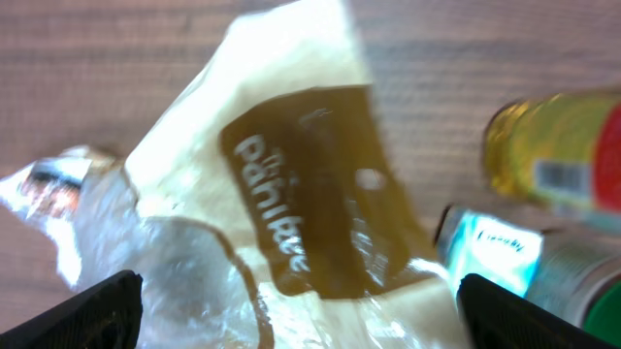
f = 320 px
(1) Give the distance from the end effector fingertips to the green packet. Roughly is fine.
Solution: 5 inches.
